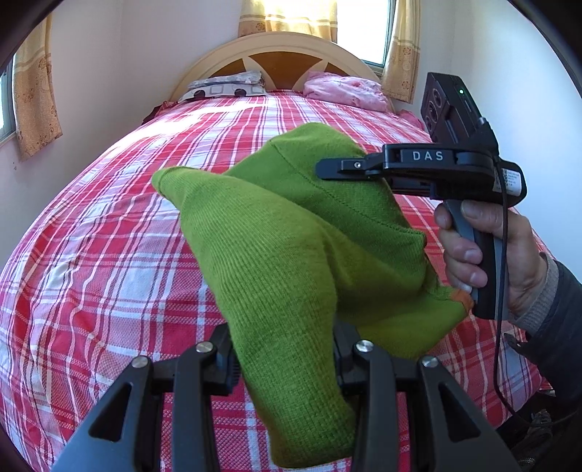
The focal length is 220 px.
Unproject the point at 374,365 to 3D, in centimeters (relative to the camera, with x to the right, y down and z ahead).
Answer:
(3.1, 4.1, 6.4)

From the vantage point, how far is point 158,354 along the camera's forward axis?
15.6cm

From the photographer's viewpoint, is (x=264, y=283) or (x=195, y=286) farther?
(x=195, y=286)

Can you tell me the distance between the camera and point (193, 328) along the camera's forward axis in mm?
178

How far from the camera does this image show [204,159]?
427mm

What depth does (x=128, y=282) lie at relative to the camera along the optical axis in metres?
0.20

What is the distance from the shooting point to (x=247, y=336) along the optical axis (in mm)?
79

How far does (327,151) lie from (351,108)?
1.21 m

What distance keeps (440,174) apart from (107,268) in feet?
1.13

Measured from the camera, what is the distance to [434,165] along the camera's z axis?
0.10 meters

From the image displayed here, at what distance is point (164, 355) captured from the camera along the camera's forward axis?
6.16 inches

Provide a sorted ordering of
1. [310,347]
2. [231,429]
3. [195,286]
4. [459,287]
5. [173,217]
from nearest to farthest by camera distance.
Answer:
[310,347], [231,429], [459,287], [195,286], [173,217]

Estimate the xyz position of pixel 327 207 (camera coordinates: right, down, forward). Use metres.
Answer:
(0.033, -0.031, 0.167)

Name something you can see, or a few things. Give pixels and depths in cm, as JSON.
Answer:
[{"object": "green garment", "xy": [291, 232], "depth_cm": 10.5}, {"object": "bed", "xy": [108, 254], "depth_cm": 22.8}]

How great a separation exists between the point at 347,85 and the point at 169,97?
1424 millimetres

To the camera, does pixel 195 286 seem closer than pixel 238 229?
No

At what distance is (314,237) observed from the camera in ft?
0.36

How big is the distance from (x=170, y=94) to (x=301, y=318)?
6.828 ft
